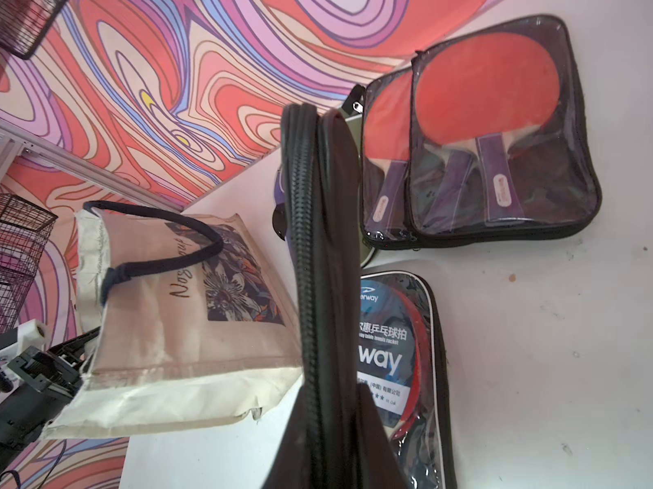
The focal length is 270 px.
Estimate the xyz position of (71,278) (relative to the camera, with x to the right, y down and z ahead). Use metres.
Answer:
(-0.608, 0.075, 0.664)

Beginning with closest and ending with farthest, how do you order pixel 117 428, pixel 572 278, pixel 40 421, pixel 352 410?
pixel 352 410 → pixel 572 278 → pixel 117 428 → pixel 40 421

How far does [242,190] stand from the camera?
68.3 centimetres

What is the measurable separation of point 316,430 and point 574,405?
0.273 metres

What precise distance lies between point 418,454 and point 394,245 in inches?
7.95

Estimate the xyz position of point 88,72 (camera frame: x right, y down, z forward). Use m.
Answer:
(-0.457, -0.309, 0.533)

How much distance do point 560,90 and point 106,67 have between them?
0.727m

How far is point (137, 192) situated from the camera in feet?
2.665

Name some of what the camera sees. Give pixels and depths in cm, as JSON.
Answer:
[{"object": "Deerway pack", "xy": [392, 338], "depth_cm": 31.0}]

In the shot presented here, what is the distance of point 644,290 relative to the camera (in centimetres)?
22.4

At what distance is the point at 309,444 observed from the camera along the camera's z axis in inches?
2.61

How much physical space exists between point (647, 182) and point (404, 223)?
0.712 feet

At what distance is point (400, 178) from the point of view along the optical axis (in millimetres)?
357

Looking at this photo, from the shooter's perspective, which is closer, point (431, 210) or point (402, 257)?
point (431, 210)

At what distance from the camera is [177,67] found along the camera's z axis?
0.527 metres

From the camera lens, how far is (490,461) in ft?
0.804

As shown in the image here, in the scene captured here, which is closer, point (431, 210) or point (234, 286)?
point (431, 210)

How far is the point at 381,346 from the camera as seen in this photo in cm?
31.4
